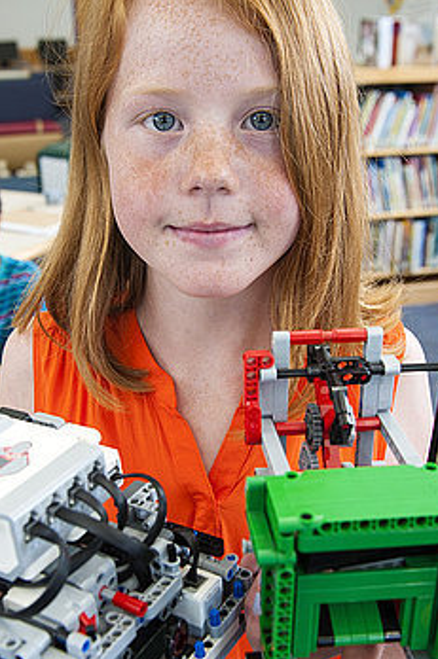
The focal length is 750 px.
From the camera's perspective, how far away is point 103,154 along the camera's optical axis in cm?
97

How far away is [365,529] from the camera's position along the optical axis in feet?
2.01

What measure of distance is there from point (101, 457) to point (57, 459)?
0.18 feet

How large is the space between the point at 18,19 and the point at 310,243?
1417 cm

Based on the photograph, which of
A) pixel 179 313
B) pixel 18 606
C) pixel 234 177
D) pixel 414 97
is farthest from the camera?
pixel 414 97

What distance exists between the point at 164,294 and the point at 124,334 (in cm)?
9

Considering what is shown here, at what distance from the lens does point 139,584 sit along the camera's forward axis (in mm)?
718

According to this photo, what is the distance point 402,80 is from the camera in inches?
180

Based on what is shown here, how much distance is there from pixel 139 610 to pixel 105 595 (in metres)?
0.04

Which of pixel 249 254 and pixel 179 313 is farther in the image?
pixel 179 313

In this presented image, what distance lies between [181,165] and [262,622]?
0.46 m

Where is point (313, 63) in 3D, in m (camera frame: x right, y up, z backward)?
(0.10, 0.29, -0.84)

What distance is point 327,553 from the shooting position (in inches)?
26.5

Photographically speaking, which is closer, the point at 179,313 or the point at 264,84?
the point at 264,84

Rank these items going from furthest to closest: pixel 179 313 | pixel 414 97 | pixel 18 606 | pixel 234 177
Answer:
pixel 414 97
pixel 179 313
pixel 234 177
pixel 18 606

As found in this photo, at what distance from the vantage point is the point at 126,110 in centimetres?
83

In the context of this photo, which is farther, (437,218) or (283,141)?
(437,218)

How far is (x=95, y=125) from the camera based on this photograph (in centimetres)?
95

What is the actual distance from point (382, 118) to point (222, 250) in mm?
4151

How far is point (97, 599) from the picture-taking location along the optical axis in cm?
67

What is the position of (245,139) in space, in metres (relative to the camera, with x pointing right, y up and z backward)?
(0.03, 0.20, -0.81)

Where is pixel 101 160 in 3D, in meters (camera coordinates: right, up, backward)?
(-0.15, 0.22, -0.98)

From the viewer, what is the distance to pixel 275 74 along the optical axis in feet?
2.65
